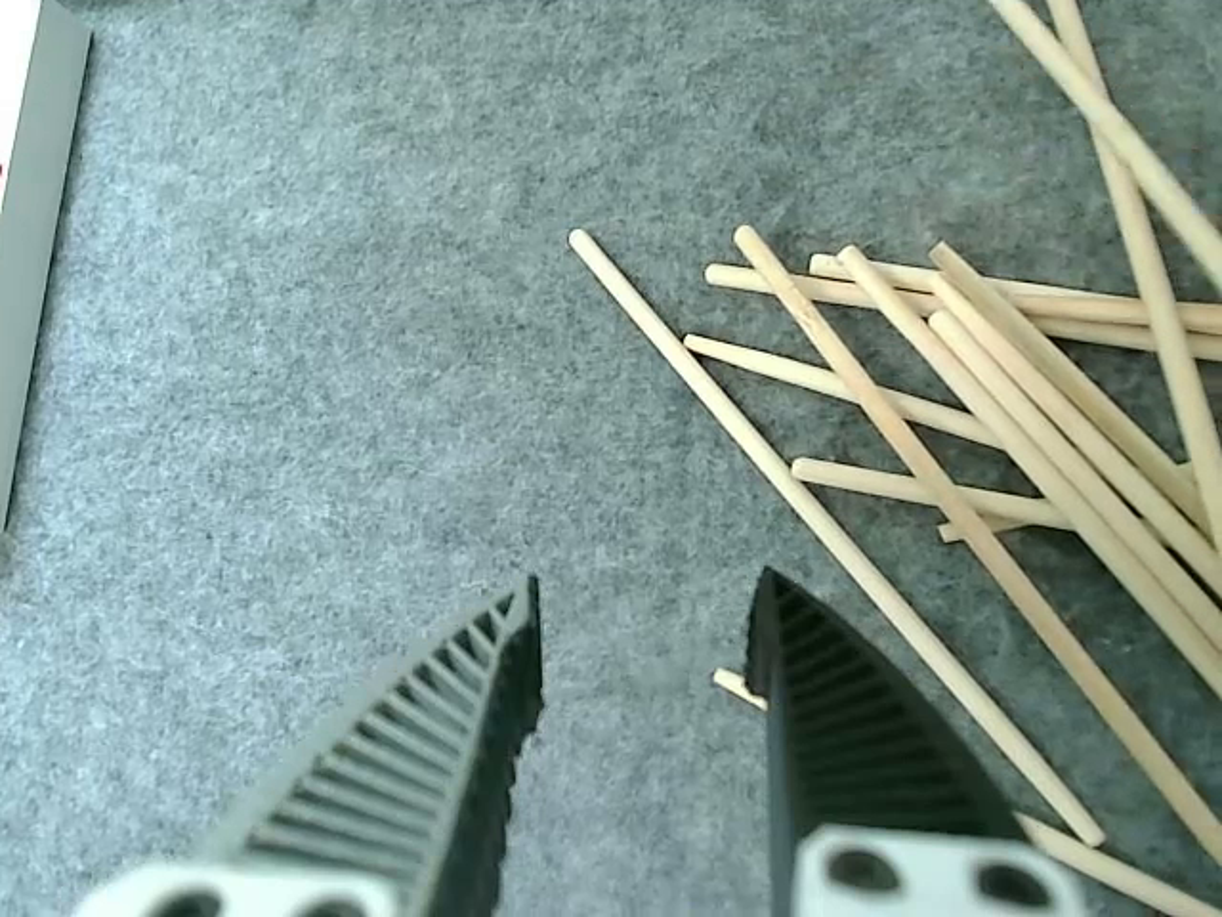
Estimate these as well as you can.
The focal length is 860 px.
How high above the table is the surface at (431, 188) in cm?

around 0.0 cm

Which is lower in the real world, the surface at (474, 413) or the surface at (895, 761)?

the surface at (474, 413)

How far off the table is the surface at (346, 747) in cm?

around 13.5 cm

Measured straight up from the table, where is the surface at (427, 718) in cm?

around 12.8 cm

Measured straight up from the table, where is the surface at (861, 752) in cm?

around 11.8 cm

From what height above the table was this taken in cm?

around 22.2 cm

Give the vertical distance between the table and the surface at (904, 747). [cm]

around 11.7 cm

